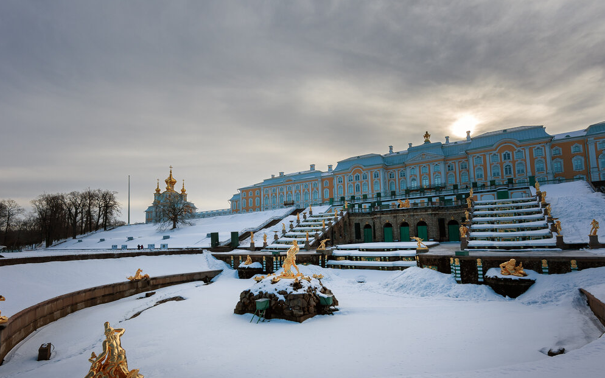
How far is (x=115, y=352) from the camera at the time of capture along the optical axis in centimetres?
586

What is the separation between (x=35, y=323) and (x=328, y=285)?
11771 mm

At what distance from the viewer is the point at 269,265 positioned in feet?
72.5

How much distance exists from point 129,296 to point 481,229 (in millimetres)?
22826

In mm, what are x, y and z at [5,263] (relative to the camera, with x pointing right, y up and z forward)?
(-12700, -3180, 13997)

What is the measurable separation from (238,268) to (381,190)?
124ft

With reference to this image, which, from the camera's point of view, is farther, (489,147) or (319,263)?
(489,147)

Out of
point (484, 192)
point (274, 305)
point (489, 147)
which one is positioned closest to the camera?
point (274, 305)

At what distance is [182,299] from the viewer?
48.3ft

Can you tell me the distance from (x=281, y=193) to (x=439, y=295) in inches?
2192

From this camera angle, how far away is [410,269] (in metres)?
17.2

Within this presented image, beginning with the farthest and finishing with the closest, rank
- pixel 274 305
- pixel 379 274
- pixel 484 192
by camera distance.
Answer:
pixel 484 192 > pixel 379 274 > pixel 274 305

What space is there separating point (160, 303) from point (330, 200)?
3416 cm

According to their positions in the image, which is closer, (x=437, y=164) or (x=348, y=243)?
(x=348, y=243)

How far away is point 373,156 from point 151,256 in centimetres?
4375

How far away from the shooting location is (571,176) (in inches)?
1793

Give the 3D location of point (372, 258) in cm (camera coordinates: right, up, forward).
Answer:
(410, -409, 2042)

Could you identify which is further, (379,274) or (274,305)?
(379,274)

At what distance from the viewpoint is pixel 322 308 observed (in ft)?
38.8

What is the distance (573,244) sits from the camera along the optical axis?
19.1m

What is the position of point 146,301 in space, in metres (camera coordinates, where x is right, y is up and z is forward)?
(-6.96, -4.99, 14.90)

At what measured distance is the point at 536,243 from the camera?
20.2 metres

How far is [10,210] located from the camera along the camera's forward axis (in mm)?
52672
